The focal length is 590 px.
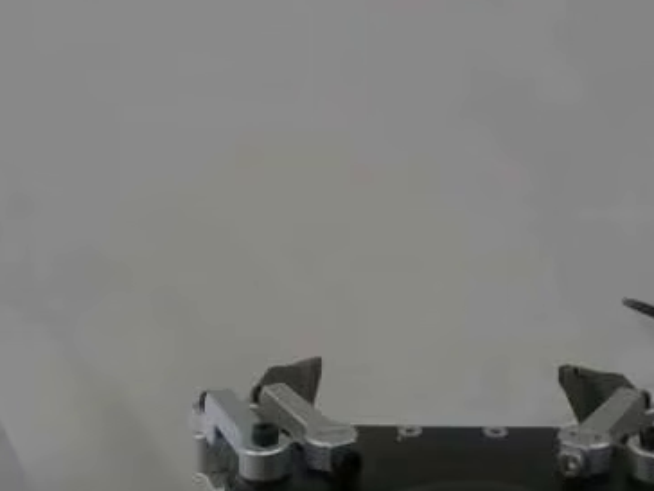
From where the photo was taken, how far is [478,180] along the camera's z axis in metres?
0.654

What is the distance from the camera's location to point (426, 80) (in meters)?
0.646

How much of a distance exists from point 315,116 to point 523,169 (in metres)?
0.244

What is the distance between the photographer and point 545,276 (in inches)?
25.95

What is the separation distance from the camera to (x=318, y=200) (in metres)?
0.697

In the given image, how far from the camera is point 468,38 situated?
24.73 inches

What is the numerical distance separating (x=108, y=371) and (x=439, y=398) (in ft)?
1.374

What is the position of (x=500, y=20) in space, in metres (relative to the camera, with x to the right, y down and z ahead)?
(0.189, -0.244, 0.617)

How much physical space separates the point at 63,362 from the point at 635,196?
0.729m

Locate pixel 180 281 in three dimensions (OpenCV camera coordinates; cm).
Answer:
(-17.4, 4.3, 75.2)

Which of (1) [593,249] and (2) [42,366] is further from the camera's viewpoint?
(2) [42,366]

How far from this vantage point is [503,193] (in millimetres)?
651

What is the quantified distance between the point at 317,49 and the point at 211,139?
0.162 m

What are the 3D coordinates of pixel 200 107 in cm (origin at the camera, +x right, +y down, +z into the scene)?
(-14.4, -16.0, 70.6)

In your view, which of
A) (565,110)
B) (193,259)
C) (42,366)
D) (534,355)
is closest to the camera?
(565,110)

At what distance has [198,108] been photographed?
2.320 ft

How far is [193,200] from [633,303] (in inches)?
20.66

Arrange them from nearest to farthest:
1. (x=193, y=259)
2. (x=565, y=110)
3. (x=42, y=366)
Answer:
(x=565, y=110)
(x=193, y=259)
(x=42, y=366)

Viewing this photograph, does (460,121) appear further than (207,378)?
No

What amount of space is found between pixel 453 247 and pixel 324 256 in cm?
15.3

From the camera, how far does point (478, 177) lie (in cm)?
65.3

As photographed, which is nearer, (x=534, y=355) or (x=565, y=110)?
(x=565, y=110)

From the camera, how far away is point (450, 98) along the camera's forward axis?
2.113 feet
